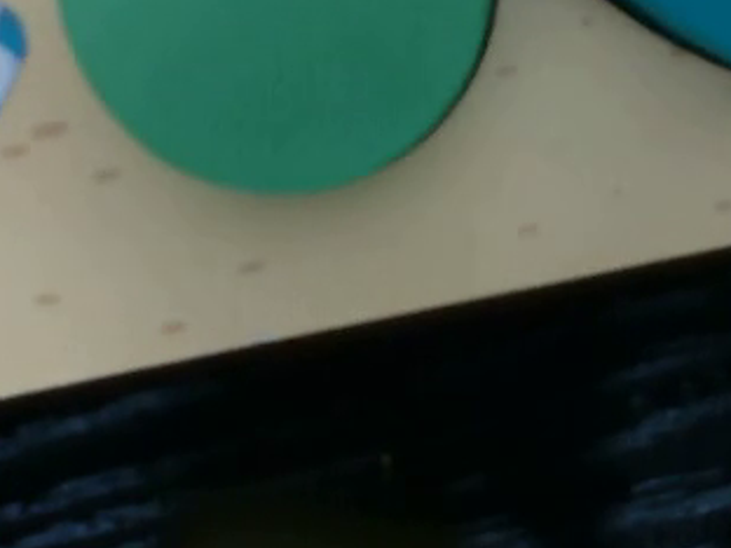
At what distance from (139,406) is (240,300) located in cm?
1.7

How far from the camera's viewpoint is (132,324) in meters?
0.126

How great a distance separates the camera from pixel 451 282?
0.125m

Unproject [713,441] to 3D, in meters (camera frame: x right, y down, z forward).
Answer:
(0.033, 0.016, 0.133)

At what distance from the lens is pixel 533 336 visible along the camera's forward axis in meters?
0.131

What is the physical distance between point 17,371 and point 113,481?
0.051ft

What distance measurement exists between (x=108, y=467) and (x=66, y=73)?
3.7 centimetres

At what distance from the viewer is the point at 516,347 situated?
13.1 centimetres

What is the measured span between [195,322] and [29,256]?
0.015 m

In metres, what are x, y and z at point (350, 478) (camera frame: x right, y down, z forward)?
(-0.001, 0.019, 0.135)

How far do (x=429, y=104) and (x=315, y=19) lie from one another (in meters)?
0.011

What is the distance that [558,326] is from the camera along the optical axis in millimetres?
131

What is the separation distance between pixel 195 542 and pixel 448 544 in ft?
0.079

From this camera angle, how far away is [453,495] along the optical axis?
135mm

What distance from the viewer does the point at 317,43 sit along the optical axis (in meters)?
0.115

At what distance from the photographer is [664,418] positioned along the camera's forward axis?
5.23 inches

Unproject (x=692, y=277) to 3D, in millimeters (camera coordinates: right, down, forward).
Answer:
(30, 0, 130)

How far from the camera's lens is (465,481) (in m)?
0.134
